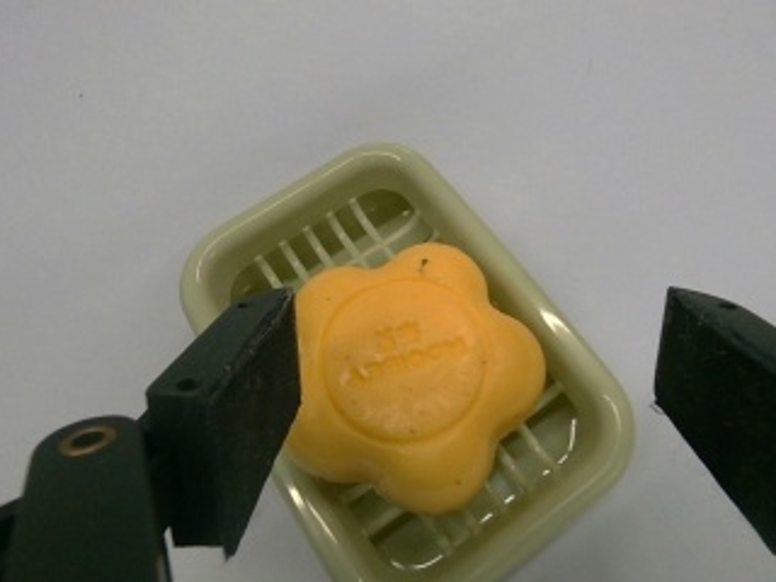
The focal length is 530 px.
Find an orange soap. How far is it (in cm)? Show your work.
Position in the image: (418, 372)
Opposite edges: (412, 510), (425, 243)
Span in pixels = √((425 - 412)² + (510 - 243)²) = 267 px
True span ≈ 6.3 cm
Distance from the camera = focal length × true span / span in pixels = 530 × 6.3 / 267 = 12.5 cm
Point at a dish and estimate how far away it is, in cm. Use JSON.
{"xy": [595, 401], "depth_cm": 13.3}
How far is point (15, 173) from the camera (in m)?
0.206
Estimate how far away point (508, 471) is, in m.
0.141
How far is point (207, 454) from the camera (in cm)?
6.4
